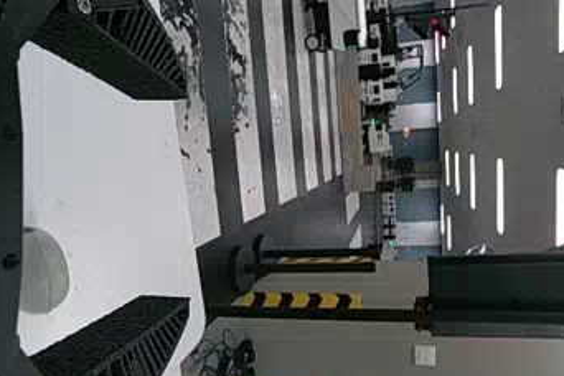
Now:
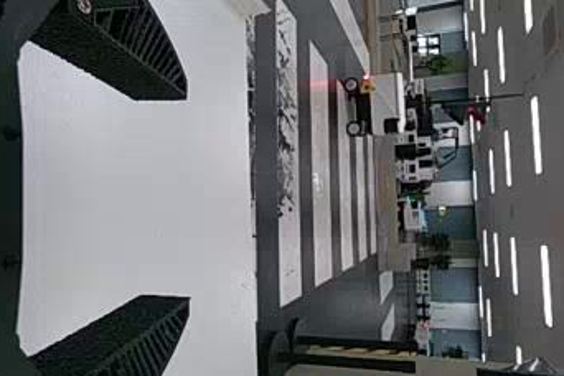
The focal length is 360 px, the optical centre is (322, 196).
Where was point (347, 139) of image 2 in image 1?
[305, 54]
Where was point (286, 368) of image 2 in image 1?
[253, 279]
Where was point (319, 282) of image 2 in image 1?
[283, 201]
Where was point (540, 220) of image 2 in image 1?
[497, 135]
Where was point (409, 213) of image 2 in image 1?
[374, 136]
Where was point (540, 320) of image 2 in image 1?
[492, 229]
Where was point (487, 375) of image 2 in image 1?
[436, 260]
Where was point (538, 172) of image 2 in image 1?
[498, 87]
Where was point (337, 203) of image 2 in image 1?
[298, 122]
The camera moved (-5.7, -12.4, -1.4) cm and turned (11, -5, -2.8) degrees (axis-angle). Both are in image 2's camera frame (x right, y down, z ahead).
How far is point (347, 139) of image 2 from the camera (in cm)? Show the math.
Match in image 1: (305, 54)
Lens distortion: small
Without the rotation = (305, 54) rotated by (-11, 5, 2.8) degrees = (342, 129)
Disparity in y = 129 - 139 = -10 px
Pixels from centre = 129 - 196 = -67 px
Depth = (focal length * move down - pixels from centre * move ahead) / disparity = (360 * (-12.4) - (-67) * (-1.4)) / (-10) = (-4464 - 93.8) / (-10) = -4557.8 / (-10) = 455.8 cm
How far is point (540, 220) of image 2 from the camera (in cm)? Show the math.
Match in image 1: (497, 135)
Lens distortion: small
Without the rotation = (497, 135) rotated by (-11, 5, 2.8) degrees = (537, 213)
Disparity in y = 213 - 220 = -7 px, too small to triangulate
Estimated depth: about 575.0 cm
